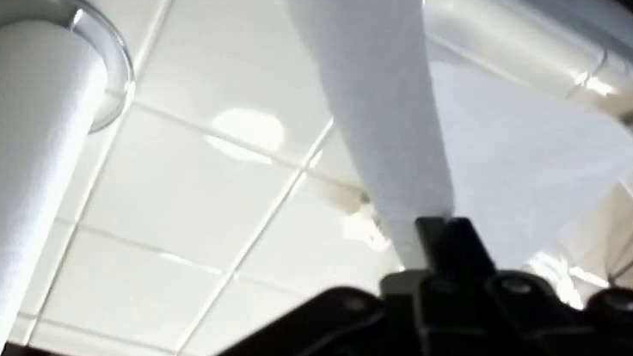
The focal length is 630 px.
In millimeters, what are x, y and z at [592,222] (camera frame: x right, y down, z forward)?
(272, 44, 618)

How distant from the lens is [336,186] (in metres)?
0.56

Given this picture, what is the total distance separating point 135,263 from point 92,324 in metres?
0.11

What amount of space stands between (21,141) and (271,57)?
0.618 ft

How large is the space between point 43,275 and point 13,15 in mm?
282

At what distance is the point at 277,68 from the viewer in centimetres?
48.1

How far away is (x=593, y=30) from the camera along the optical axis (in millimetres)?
506

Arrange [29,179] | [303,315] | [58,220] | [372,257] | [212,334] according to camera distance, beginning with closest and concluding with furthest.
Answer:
1. [303,315]
2. [29,179]
3. [58,220]
4. [372,257]
5. [212,334]

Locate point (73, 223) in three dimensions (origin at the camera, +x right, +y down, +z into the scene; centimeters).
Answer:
(-22.1, 4.1, 57.9)

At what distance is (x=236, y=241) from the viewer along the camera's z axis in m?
0.60

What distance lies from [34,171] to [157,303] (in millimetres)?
329

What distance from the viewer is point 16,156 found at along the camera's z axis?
0.35 m

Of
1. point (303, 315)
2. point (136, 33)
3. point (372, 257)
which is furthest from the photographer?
point (372, 257)

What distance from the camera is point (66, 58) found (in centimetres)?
43.4

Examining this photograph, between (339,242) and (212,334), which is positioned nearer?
(339,242)

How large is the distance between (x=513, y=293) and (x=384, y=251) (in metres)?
0.50

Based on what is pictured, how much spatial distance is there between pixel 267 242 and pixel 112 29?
9.67 inches

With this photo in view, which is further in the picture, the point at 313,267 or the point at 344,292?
the point at 313,267

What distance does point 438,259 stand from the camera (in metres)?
0.14

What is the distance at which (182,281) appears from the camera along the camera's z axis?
637 mm

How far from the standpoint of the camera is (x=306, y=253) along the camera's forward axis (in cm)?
61.6

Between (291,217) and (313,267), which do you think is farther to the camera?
(313,267)

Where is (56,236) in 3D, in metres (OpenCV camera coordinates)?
(-0.241, 0.054, 0.589)
